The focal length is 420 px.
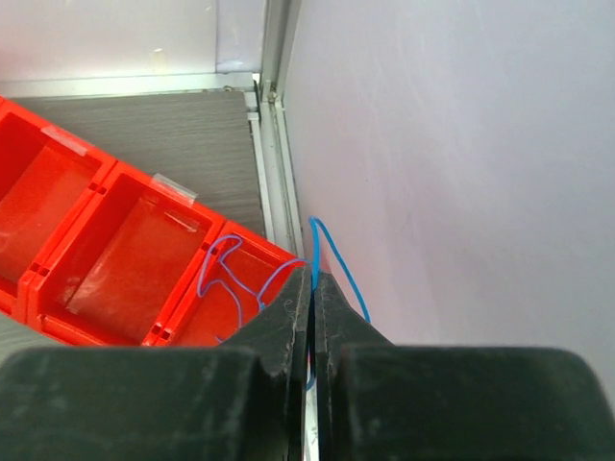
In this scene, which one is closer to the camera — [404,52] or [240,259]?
[404,52]

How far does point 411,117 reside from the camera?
0.21 meters

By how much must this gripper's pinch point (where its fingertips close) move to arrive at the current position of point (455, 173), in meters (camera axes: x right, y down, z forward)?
(0.063, -0.042, 0.029)

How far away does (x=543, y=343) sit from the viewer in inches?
5.36

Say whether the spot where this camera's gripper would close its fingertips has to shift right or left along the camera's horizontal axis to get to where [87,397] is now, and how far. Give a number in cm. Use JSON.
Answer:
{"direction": "left", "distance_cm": 1.9}

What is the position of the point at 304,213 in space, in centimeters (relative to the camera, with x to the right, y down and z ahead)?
(-0.4, -2.1, 52.2)

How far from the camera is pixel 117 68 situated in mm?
507

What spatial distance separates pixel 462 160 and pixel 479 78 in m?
0.03

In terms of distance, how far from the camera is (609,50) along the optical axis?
0.334ft

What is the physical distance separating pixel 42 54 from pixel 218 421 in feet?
1.84

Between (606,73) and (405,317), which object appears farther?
(405,317)

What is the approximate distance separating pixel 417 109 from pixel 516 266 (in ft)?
0.32

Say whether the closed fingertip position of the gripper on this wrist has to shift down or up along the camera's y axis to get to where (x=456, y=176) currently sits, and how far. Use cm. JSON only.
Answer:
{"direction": "up", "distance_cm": 4.1}

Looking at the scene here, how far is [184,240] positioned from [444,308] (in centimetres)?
34.8

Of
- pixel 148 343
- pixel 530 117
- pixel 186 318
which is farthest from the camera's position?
pixel 186 318

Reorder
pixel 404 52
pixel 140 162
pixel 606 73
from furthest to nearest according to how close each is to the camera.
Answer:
pixel 140 162 > pixel 404 52 > pixel 606 73

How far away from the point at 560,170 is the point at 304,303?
0.09 metres

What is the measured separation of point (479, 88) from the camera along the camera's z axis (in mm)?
155

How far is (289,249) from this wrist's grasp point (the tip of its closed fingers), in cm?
38.9

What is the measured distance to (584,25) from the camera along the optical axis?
0.354 ft

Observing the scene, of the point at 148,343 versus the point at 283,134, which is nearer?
the point at 148,343

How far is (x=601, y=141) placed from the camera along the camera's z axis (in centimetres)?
10.7

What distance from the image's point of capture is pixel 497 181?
5.94 inches

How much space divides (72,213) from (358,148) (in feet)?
0.91

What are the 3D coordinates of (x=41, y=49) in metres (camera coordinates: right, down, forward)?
(-0.289, -0.197, 0.457)

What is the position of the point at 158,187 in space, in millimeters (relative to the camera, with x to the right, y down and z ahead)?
(-145, -42, 409)

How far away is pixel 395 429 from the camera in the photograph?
0.100 feet
